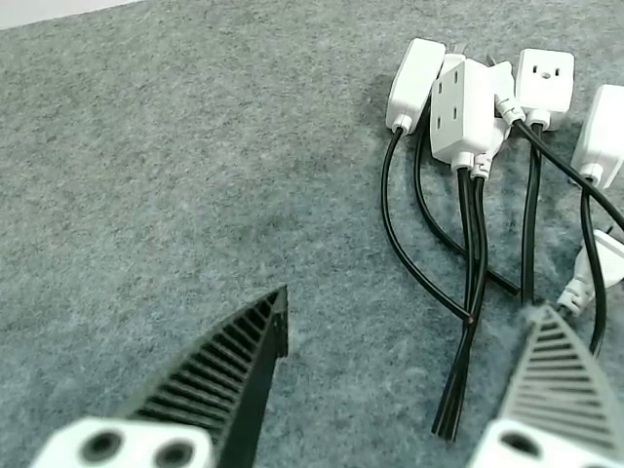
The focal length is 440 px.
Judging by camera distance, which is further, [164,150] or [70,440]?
[164,150]

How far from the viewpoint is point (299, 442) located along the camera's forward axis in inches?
6.85

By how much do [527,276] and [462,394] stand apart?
6.1 cm

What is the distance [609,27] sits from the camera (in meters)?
0.290

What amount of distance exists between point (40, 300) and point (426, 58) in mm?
241

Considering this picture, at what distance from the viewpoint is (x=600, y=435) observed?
75 millimetres

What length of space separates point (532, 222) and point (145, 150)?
22.3 centimetres

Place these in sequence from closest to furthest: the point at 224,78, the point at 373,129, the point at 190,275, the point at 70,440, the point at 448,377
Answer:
the point at 70,440
the point at 448,377
the point at 190,275
the point at 373,129
the point at 224,78

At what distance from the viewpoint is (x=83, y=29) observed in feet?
1.193

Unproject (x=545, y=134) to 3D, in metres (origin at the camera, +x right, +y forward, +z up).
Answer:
(0.130, 0.246, 0.055)

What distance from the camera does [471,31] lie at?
30.4cm

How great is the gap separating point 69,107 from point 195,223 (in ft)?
0.492

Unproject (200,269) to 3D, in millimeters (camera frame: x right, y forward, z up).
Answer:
(-56, 223, -18)

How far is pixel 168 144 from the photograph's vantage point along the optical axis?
0.904 ft

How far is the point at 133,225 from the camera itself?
24.3cm

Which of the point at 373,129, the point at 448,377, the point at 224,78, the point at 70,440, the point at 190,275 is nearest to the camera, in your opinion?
the point at 70,440

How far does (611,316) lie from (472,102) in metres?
0.115

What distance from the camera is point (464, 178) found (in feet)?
0.735

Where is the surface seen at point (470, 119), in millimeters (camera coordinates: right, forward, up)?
(78, 217, 56)

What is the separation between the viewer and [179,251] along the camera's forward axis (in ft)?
0.755

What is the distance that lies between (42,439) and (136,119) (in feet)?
0.636

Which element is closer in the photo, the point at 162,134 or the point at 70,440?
the point at 70,440

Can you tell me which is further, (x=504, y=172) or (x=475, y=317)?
(x=504, y=172)
